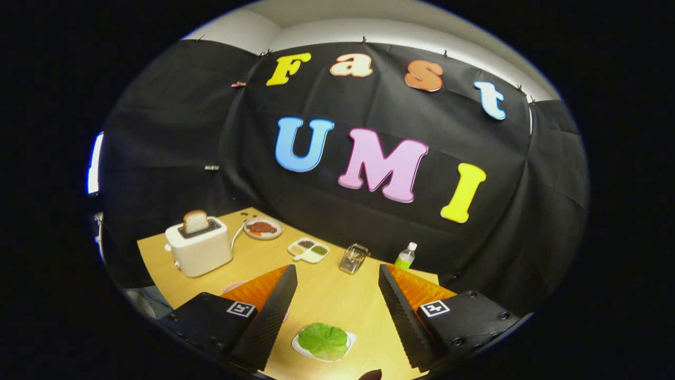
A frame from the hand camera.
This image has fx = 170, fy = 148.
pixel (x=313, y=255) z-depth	0.665 metres
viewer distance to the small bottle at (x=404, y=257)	0.545 metres
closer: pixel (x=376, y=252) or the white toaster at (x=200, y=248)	The white toaster at (x=200, y=248)
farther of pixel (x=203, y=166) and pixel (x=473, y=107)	Pixel (x=203, y=166)
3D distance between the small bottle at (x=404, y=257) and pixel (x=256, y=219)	0.719 metres
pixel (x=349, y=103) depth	0.696 metres
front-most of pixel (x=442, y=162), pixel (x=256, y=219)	Pixel (x=442, y=162)
